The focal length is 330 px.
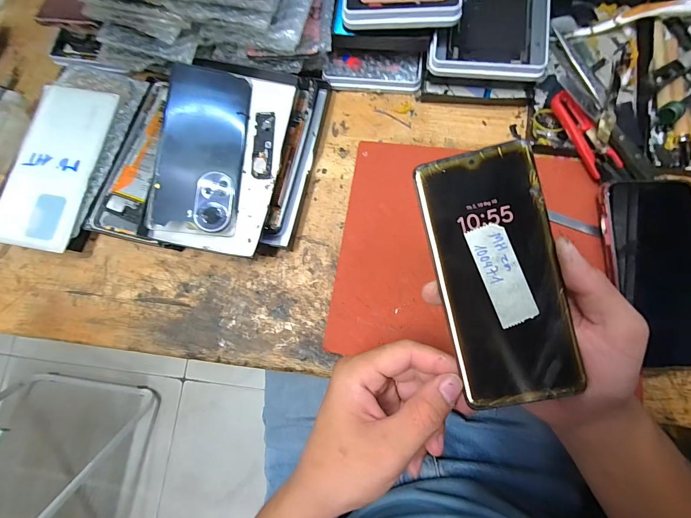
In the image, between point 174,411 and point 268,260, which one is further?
point 174,411

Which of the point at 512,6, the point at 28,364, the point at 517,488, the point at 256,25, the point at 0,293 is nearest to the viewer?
the point at 256,25

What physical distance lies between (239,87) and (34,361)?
1.181m

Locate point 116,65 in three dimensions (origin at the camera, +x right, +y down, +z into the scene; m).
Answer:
(-0.227, -0.192, 0.333)

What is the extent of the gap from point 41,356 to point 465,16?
1.339 m

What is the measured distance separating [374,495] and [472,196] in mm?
190

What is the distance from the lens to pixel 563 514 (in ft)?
1.145

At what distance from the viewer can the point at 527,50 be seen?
0.947ft

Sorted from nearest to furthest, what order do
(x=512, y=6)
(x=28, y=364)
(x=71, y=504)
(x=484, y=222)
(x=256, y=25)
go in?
(x=484, y=222)
(x=256, y=25)
(x=512, y=6)
(x=71, y=504)
(x=28, y=364)

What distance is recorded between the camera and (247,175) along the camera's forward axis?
12.11 inches

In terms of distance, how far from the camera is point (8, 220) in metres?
0.315

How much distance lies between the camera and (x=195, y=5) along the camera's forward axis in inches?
10.69

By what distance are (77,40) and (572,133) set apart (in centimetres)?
50.7

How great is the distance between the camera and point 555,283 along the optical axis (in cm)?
19.9

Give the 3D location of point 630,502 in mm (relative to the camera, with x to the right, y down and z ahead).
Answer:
(197, 168, 224)

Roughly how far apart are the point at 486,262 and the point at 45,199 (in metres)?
0.390

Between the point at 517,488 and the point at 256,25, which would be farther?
the point at 517,488

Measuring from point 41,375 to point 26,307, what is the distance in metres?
0.968

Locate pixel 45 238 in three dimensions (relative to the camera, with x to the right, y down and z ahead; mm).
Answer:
(-272, -19, 309)

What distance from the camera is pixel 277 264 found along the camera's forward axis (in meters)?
0.313

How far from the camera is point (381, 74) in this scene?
0.320 m

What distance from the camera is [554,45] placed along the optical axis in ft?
1.024

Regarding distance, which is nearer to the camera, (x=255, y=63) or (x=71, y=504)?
(x=255, y=63)
